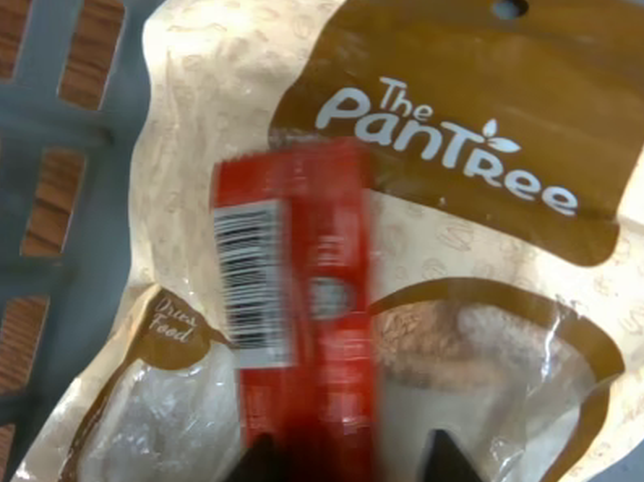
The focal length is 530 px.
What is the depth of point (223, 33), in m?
0.119
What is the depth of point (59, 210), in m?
0.121
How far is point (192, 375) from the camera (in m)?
0.123
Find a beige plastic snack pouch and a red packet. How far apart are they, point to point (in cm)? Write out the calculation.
Beige plastic snack pouch: pixel (615, 192), depth ~ 10.4 cm
Red packet: pixel (291, 218), depth ~ 8.4 cm
Gap across the image ~ 6.3 cm
Depth gap = 10.4 - 8.4 = 2.0 cm
Distance = sqrt(gap across the image**2 + depth gap**2) = sqrt(6.3**2 + 2.0**2) = 6.6 cm
